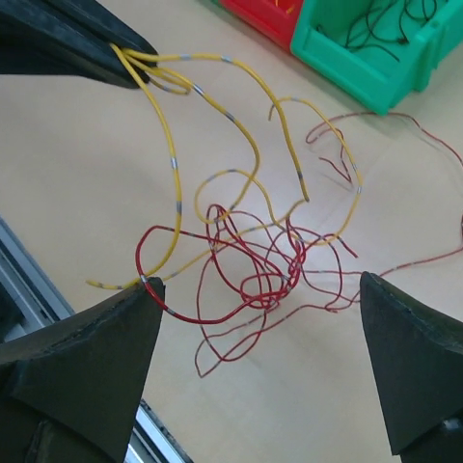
Query: Is the arm lined up on the red bin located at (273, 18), give or take 4 cm? Yes or no?
Result: Yes.
